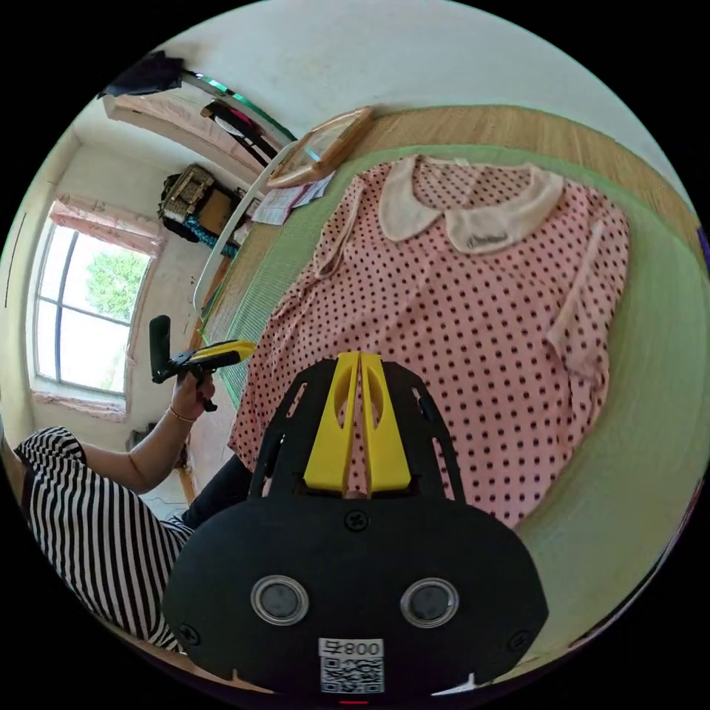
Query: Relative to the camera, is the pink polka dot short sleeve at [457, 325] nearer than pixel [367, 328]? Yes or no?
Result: Yes
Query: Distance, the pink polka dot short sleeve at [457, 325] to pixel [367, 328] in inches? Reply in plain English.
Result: The Euclidean distance from the pink polka dot short sleeve at [457, 325] to pixel [367, 328] measures 5.2 inches.
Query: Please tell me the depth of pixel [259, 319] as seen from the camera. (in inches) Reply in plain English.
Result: Pixel [259, 319] is at a depth of 20.2 inches.
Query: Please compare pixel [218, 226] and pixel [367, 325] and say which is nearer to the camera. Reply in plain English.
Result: Comparing how far pixel [218, 226] and pixel [367, 325] are from the camera, the nearer is pixel [367, 325].
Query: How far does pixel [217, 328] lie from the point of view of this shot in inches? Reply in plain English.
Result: The image puts pixel [217, 328] at a depth of 26.8 inches.
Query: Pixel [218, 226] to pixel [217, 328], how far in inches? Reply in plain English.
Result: The distance separating pixel [218, 226] and pixel [217, 328] is roughly 80.3 inches.
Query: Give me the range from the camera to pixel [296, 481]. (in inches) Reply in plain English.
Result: In camera coordinates, pixel [296, 481] has a depth of 2.3 inches.
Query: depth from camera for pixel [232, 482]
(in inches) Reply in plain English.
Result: The camera depth at pixel [232, 482] is 16.3 inches.
